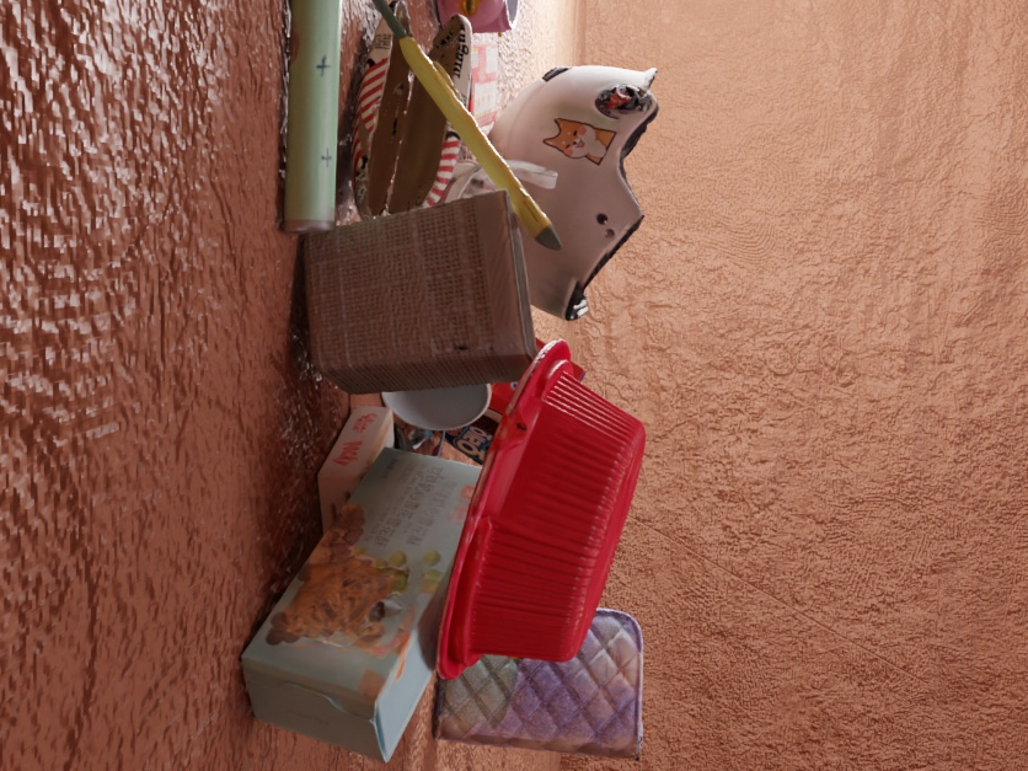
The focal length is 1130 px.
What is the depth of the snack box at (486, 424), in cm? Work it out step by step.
Endpoints: (463, 455), (575, 362)
True size: about 11.7 cm
Size in the image = sqrt((575 - 463)^2 + (455 - 362)^2) = 146 px
Depth = focal length * true size / size in the image = 1130 * 11.7 / 146 = 90.6 cm
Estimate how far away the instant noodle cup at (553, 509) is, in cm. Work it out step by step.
Endpoints: (560, 339), (452, 679)
True size: about 19.3 cm
Size in the image = sqrt((560 - 452)^2 + (679 - 339)^2) = 357 px
Depth = focal length * true size / size in the image = 1130 * 19.3 / 357 = 61.1 cm
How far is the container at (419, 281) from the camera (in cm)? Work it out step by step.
Endpoints: (306, 314), (526, 282)
True size: about 12.2 cm
Size in the image = sqrt((526 - 306)^2 + (314 - 282)^2) = 222 px
Depth = focal length * true size / size in the image = 1130 * 12.2 / 222 = 62.1 cm
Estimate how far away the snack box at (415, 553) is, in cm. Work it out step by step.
Endpoints: (411, 451), (316, 740)
True size: about 16.2 cm
Size in the image = sqrt((411 - 316)^2 + (740 - 451)^2) = 304 px
Depth = focal length * true size / size in the image = 1130 * 16.2 / 304 = 60.2 cm
